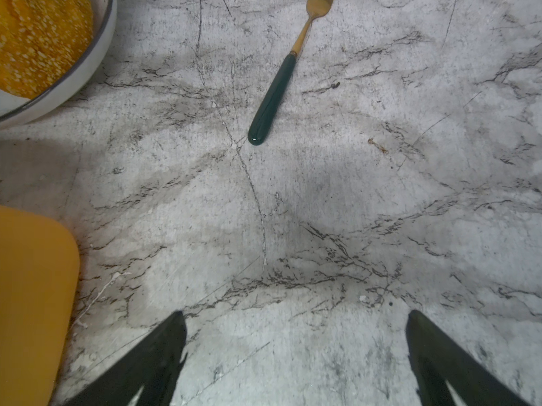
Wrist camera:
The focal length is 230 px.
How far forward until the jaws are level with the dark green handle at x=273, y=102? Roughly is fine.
14 centimetres forward.
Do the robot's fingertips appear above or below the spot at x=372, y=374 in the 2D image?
In the 2D image, the robot's fingertips are above the spot at x=372, y=374.
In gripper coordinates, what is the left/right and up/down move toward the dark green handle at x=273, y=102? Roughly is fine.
Go 2 centimetres left and 7 centimetres up.
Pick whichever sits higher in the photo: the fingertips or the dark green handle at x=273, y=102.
The dark green handle at x=273, y=102 is higher in the photo.
